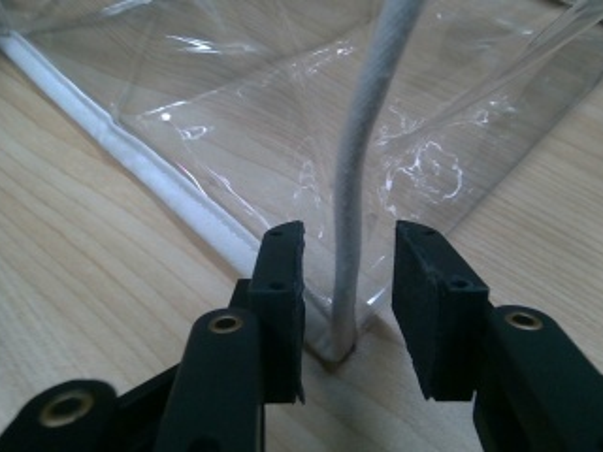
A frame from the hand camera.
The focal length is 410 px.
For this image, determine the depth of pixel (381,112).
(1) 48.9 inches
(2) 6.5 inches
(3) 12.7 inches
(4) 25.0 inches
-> 2
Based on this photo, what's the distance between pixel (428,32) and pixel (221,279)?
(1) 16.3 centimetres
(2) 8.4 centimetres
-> 1
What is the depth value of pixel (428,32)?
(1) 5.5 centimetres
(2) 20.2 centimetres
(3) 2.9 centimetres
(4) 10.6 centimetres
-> 2
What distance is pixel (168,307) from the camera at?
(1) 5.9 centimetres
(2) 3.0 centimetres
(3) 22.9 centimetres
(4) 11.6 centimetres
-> 4
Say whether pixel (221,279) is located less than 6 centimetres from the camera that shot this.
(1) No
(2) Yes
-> 1
